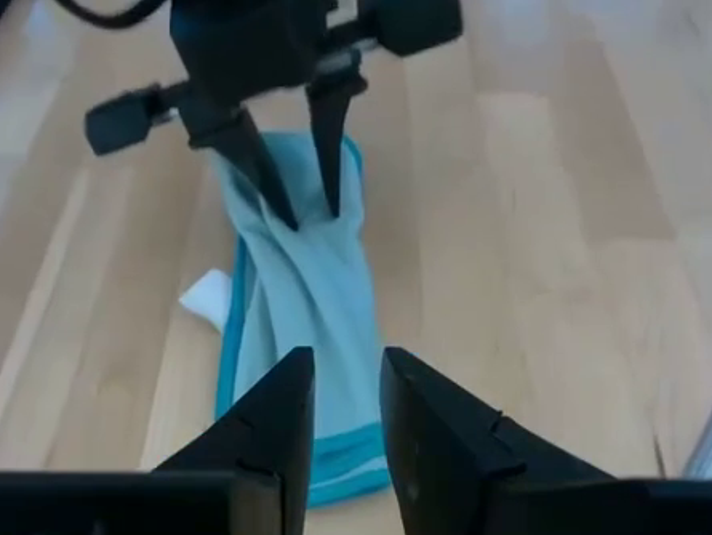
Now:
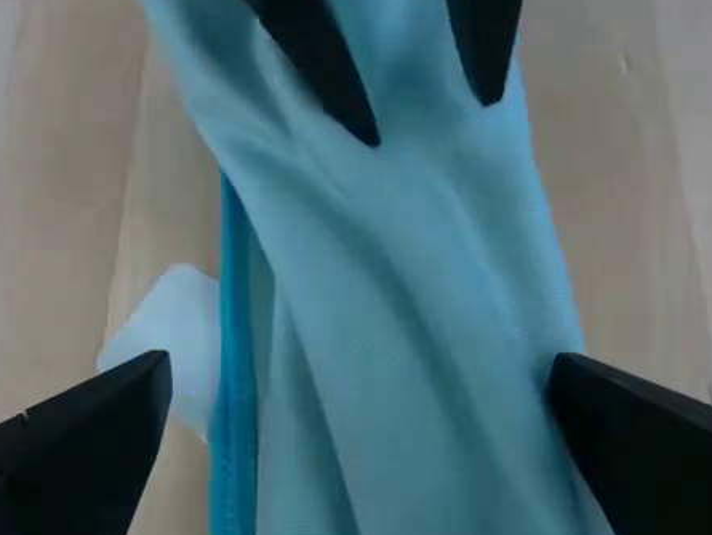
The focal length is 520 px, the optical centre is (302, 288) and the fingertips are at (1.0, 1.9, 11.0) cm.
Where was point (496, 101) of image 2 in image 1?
[339, 216]
